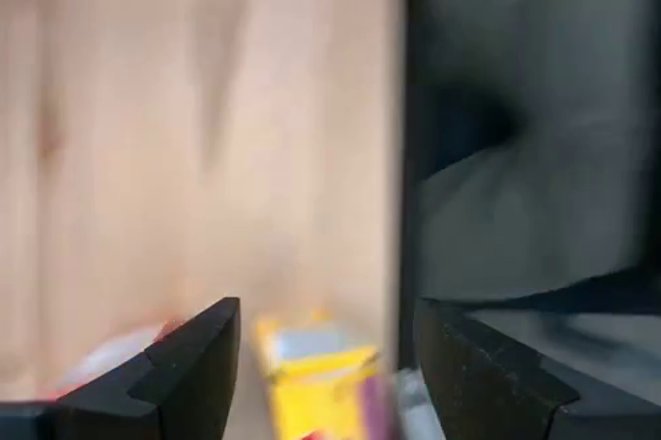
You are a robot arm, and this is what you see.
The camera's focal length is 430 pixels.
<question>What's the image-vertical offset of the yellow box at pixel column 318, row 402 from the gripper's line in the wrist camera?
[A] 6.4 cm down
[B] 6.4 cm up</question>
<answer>A</answer>
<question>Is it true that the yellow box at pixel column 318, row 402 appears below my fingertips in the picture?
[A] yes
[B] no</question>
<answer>A</answer>
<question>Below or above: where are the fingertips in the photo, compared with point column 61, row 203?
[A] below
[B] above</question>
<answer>A</answer>
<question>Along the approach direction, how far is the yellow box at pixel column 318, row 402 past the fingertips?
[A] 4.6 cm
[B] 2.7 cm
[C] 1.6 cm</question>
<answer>A</answer>
